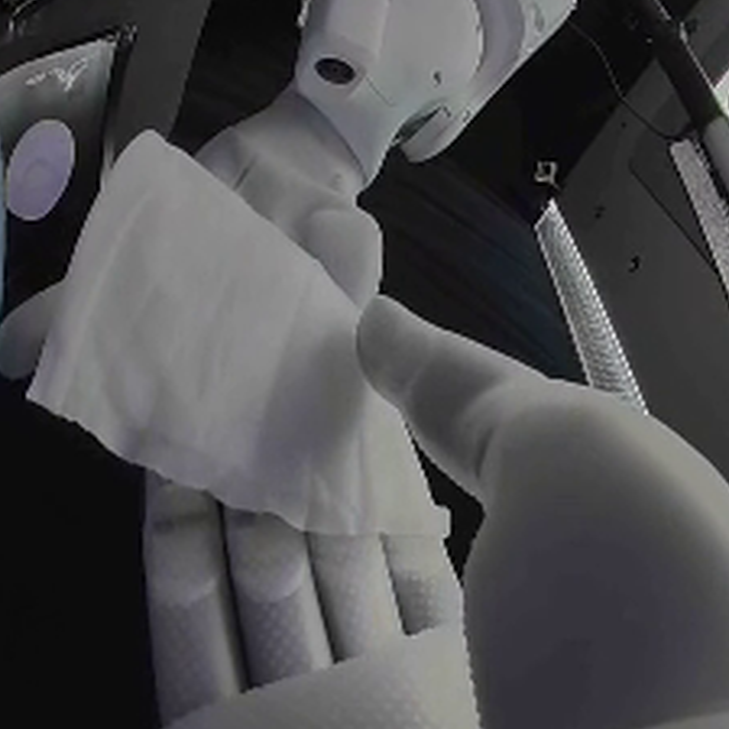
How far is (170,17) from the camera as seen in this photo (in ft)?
1.652

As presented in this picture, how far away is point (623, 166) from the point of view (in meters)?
2.052

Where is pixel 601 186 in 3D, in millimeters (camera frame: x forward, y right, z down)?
(2211, 1324, -879)

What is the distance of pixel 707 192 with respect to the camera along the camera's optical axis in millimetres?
404

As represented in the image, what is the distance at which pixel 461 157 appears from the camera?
2681 millimetres

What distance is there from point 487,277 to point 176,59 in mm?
1592

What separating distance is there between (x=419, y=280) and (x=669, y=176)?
131.0cm

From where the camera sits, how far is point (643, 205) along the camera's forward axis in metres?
1.823

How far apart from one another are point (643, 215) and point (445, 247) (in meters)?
1.011

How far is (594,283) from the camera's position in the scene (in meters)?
2.027

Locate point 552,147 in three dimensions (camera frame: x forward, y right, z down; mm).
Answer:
(2569, 1169, -1186)

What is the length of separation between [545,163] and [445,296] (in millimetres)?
1558

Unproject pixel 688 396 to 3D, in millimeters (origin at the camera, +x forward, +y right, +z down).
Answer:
(1303, 1190, 73)

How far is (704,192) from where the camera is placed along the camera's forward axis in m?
0.407

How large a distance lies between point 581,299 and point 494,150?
107.6cm

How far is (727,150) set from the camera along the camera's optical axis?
38.2cm

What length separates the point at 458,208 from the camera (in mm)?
2211
